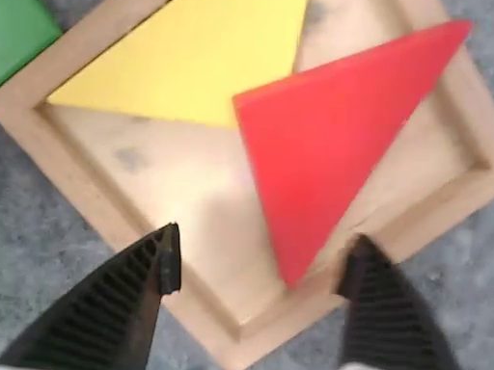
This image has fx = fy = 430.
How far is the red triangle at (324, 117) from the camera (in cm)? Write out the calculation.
Real size ≈ 4.2 cm
Opposite edges: (273, 82), (382, 157)
Size in the image = √((382 − 273)² + (157 − 82)²) = 132 px
Distance = focal length × real size / size in the image = 430 × 4.2 / 132 = 13.7 cm
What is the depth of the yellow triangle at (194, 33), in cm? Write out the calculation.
Real size ≈ 3.2 cm
Opposite edges: (169, 1), (239, 91)
Size in the image = √((239 − 169)² + (91 − 1)²) = 114 px
Distance = focal length × real size / size in the image = 430 × 3.2 / 114 = 12.1 cm
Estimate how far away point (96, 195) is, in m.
0.134
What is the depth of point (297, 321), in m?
0.152
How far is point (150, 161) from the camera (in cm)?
14.0
